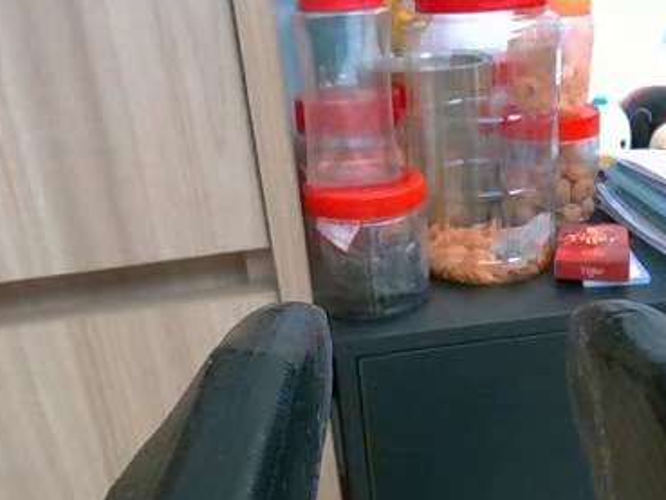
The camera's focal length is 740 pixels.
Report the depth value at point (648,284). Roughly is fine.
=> 62 centimetres
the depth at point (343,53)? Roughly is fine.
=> 58 centimetres
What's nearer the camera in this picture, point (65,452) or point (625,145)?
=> point (65,452)
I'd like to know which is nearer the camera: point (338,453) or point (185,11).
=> point (185,11)
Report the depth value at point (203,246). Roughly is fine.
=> 37 centimetres
